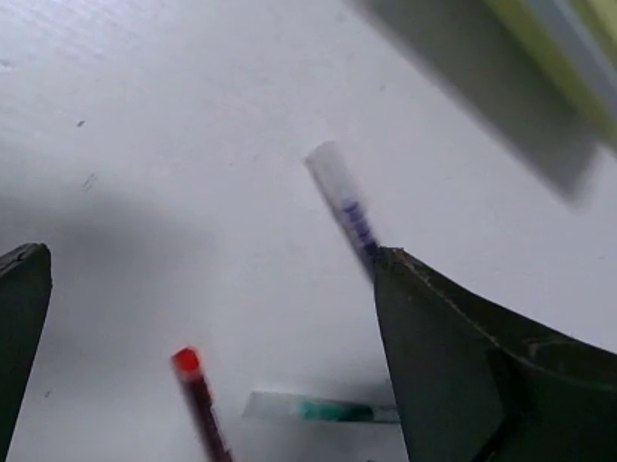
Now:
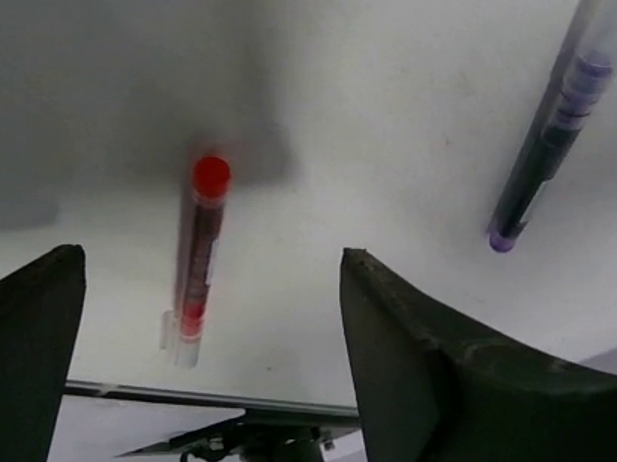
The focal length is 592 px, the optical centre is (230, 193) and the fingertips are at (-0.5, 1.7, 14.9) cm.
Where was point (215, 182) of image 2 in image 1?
[190, 360]
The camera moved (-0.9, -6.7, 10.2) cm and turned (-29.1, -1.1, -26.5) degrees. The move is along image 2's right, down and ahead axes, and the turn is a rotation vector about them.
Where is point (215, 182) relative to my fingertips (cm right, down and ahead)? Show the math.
In image 1: (190, 360)
Lens distortion: small
With the camera's turn undone = (190, 360) rotated by (29.1, 1.1, 26.5) degrees = (201, 30)
Shift in y = 30 − 182 = -152 px
Pixels from centre = 30 − 193 = -163 px
Depth = (focal length × move down − pixels from centre × move ahead) / shift = (592 × (-6.7) − (-163) × 10.2) / (-152) = (-3966.4 − (-1662.6)) / (-152) = -2303.8 / (-152) = 15.2 cm
Right of the camera = (x − centre x) × depth / focal length = (215 − 230) × 15.2 / 592 = -0.4 cm
Down from the camera = (y − centre y) × depth / focal length = (182 − 193) × 15.2 / 592 = -0.3 cm
From the fingertips = (right, down, depth) − fingertips = (-0.4, -0.3, 15.2) − (-0.5, 1.7, 14.9) = (0.1, -2.0, 0.3) cm
Between the fingers? no
